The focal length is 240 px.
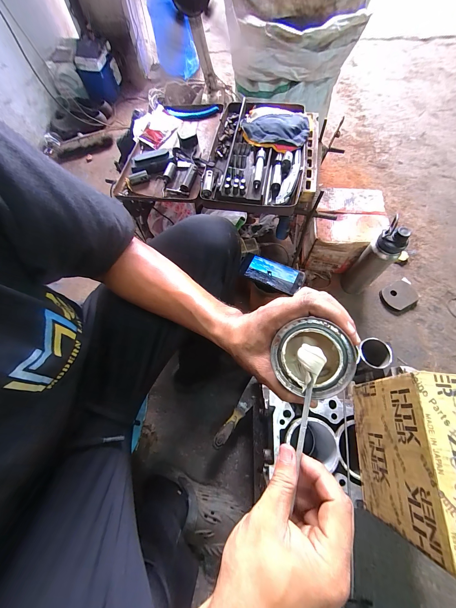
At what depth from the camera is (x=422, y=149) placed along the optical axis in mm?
1082

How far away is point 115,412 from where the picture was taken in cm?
36.6

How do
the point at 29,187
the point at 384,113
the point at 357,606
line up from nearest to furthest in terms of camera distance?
the point at 29,187 → the point at 357,606 → the point at 384,113

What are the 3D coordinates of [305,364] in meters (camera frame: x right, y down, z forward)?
(0.067, 0.053, 0.210)

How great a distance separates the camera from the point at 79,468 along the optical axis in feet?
1.08

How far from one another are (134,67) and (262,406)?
1.99 metres

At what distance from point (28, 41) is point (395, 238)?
1.57 m

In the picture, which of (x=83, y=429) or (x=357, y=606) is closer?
(x=83, y=429)

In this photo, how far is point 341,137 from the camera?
3.752 ft

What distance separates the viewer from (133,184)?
56.6cm

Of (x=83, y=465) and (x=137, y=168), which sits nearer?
(x=83, y=465)

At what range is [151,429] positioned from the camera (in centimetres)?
65.9

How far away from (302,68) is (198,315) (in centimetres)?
84.9

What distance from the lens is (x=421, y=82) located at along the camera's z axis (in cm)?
127.7

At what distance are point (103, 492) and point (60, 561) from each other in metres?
0.07

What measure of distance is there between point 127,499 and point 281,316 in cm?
34.9

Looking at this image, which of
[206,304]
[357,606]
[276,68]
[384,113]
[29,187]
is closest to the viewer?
[29,187]

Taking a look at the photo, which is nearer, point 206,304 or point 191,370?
point 206,304

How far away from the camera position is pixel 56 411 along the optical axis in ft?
0.97

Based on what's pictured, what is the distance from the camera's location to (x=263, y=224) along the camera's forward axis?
79.7cm

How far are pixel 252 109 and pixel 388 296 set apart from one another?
68.9 cm

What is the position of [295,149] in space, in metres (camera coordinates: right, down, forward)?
(0.158, -0.358, 0.559)

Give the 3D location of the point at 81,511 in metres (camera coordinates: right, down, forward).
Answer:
(-0.184, 0.261, 0.303)
